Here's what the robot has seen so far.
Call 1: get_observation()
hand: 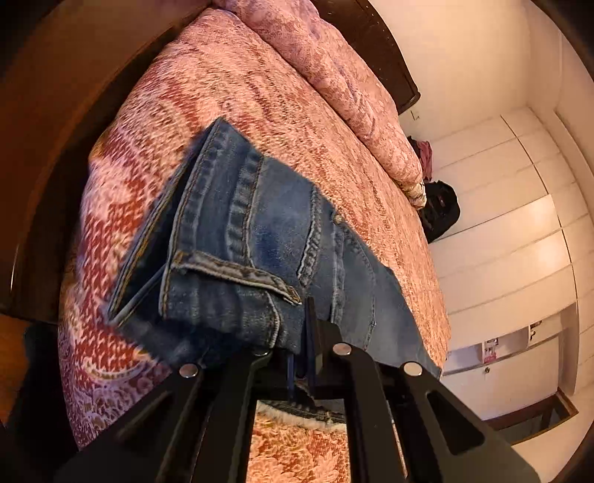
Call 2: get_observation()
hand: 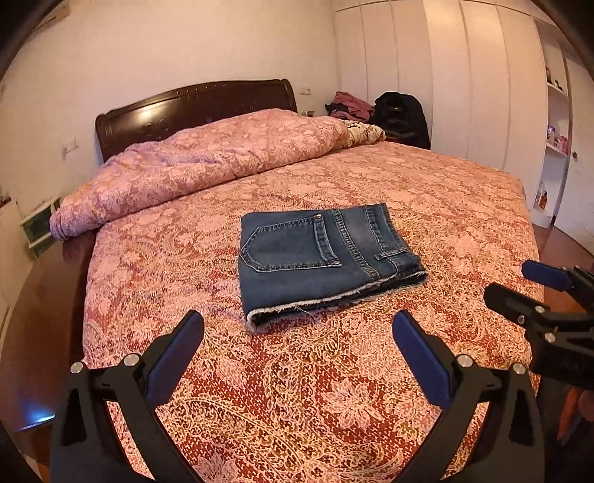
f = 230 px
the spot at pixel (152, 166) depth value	85.3 cm.
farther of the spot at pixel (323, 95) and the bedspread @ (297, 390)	The spot at pixel (323, 95).
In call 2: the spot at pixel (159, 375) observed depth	6.2 cm.
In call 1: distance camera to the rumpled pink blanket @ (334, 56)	59.9 cm.
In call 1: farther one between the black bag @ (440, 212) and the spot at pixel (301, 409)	The black bag @ (440, 212).
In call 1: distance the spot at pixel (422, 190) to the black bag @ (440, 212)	94.8 cm.
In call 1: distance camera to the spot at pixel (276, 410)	11.6 cm.
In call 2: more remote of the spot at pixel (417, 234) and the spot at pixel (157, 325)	The spot at pixel (417, 234).
